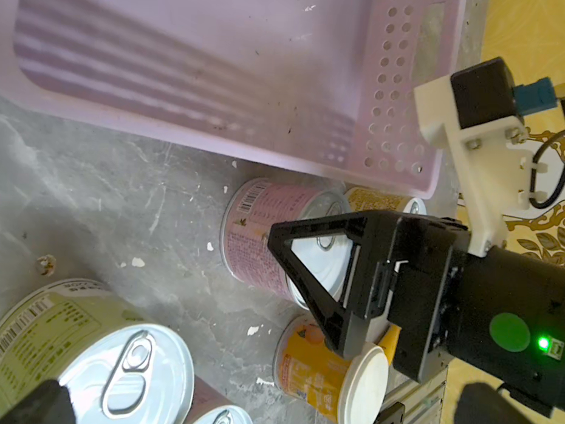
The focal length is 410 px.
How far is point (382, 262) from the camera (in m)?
0.183
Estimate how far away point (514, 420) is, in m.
0.078
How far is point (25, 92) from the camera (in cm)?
11.0
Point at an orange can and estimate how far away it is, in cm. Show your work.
Location: (342, 386)
Edge pixels: (276, 353), (382, 399)
Size in pixels = sqrt((382 - 276)^2 + (399 - 353)^2) = 116 px
Physical size ≈ 9.1 cm
Distance from the camera = focal length * physical size / size in pixels = 410 * 9.1 / 116 = 32.2 cm
